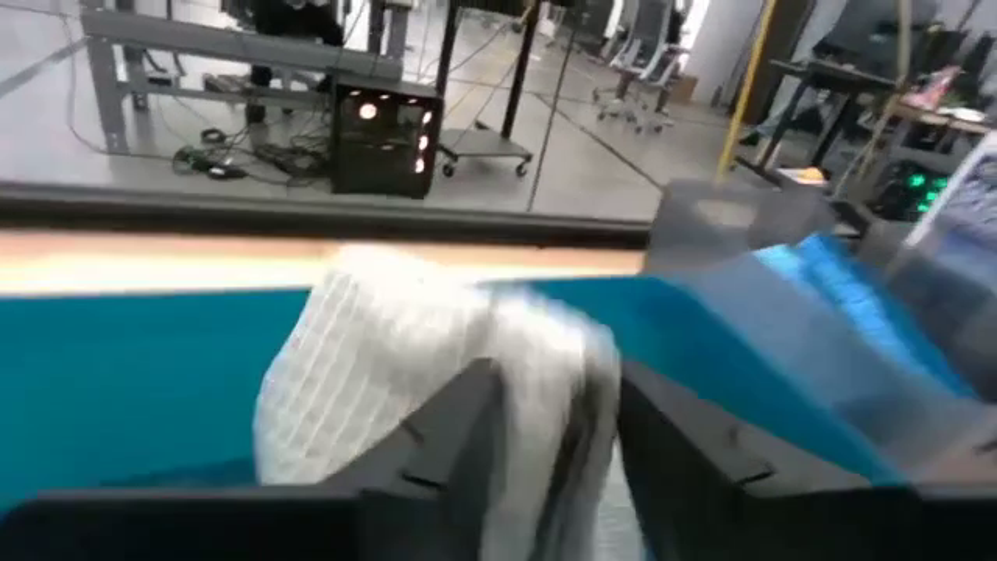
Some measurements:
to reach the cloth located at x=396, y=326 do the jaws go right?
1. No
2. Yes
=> 1
